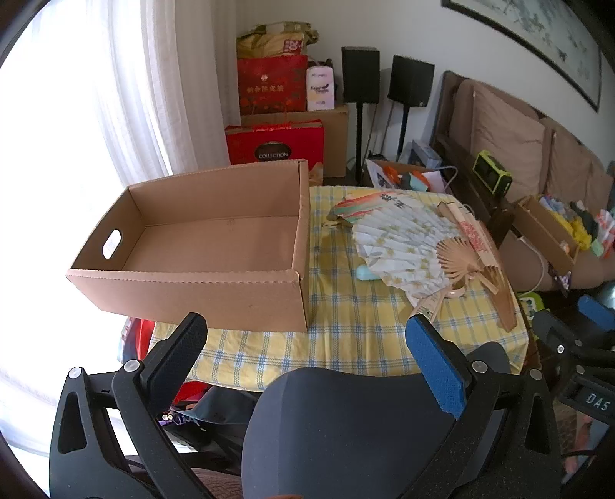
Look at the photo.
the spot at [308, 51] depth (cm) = 79.6
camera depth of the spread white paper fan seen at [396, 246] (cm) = 29.9
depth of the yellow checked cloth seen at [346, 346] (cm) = 27.4
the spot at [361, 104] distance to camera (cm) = 82.9
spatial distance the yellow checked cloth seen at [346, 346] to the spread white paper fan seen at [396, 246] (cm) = 14.4
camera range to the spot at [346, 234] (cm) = 41.6
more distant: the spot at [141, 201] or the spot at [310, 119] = spot at [310, 119]
